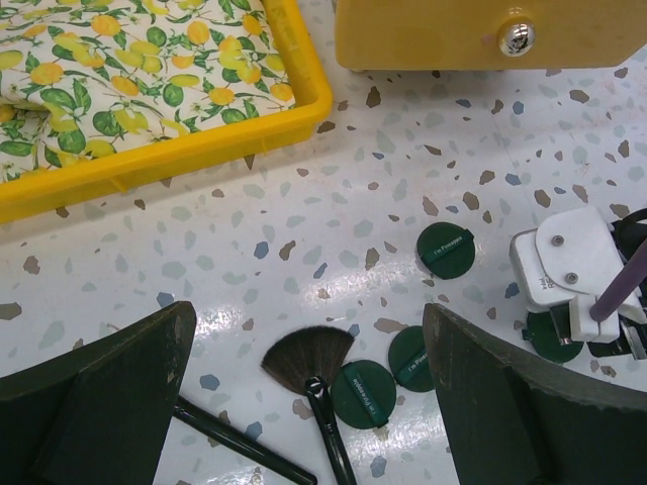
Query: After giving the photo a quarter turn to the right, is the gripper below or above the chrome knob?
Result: above
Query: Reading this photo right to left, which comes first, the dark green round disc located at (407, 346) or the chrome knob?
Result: the chrome knob
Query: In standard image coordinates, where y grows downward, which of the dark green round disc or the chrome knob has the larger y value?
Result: the dark green round disc
